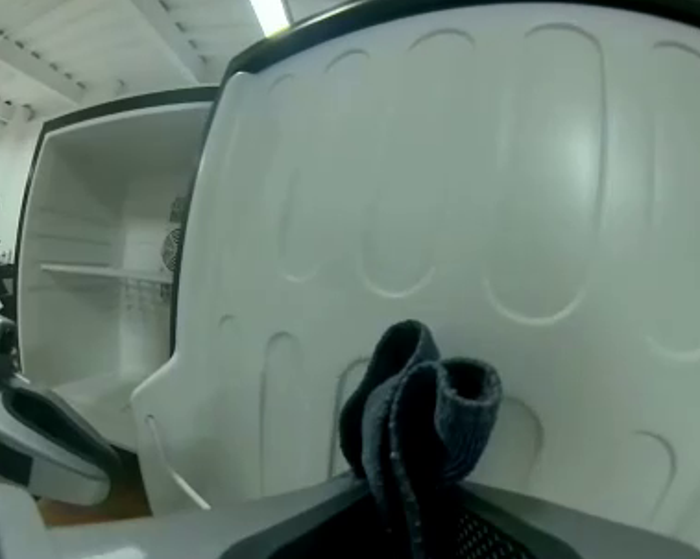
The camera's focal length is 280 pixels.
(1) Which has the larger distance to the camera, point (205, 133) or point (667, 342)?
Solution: point (205, 133)
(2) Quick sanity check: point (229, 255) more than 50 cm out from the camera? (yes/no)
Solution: No.
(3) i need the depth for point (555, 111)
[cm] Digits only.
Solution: 9.4
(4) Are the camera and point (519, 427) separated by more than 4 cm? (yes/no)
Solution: Yes.
